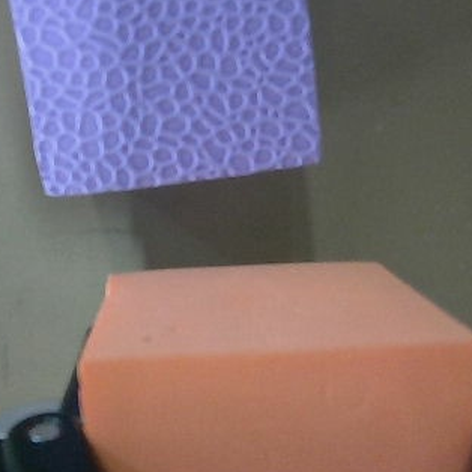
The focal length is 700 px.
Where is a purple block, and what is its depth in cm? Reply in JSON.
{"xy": [161, 32], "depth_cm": 13.8}
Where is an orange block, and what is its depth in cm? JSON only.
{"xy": [280, 408], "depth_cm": 10.5}
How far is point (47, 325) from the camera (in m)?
0.217
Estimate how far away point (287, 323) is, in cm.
11.8
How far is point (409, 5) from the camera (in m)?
0.202
